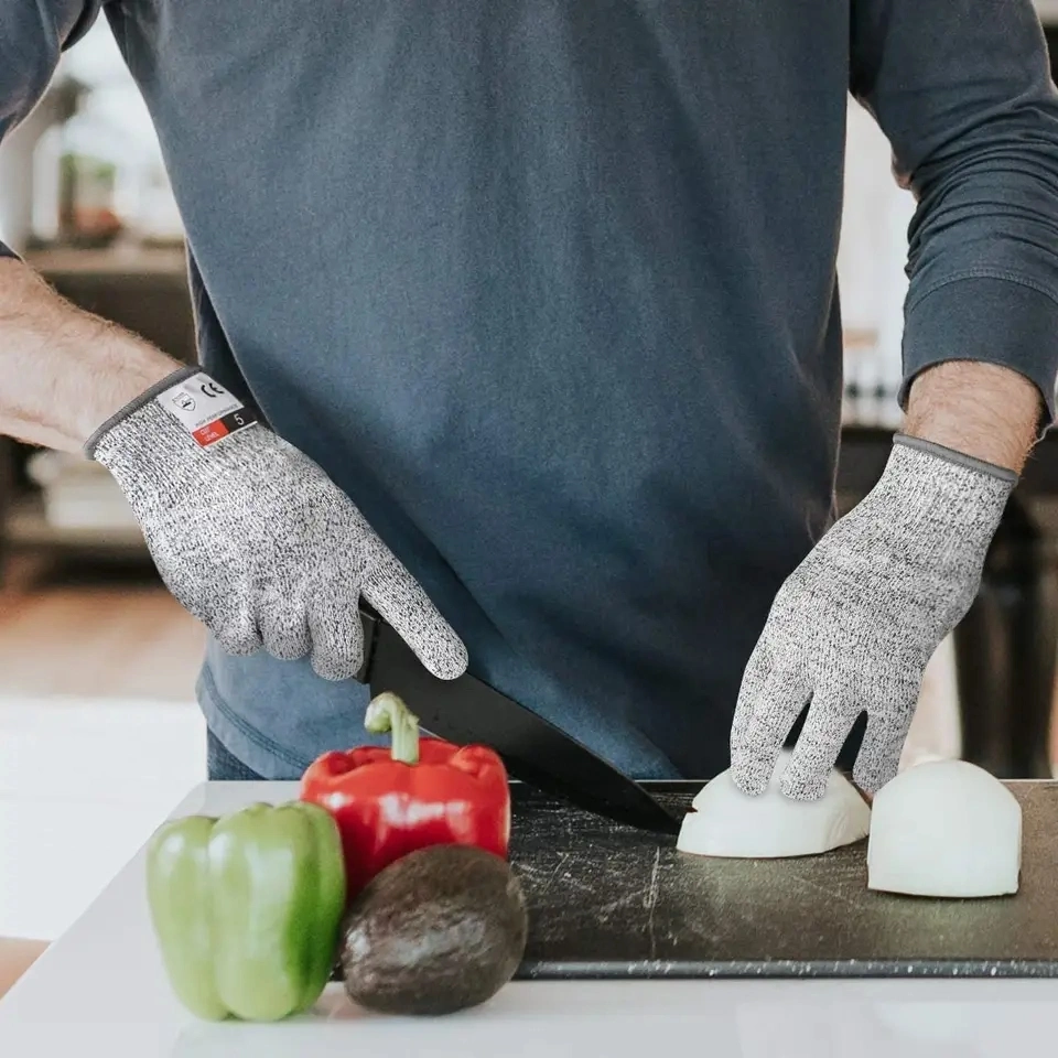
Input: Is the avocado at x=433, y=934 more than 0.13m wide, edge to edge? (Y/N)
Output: N.
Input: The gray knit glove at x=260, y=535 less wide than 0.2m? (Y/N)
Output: Y.
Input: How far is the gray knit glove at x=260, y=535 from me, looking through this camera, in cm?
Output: Close to 117.5cm.
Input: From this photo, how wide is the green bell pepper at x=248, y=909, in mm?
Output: 85mm wide.
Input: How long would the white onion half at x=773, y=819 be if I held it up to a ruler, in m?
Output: Around 0.090m, longest side.
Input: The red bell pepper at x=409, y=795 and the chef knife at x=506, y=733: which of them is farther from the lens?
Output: The chef knife.
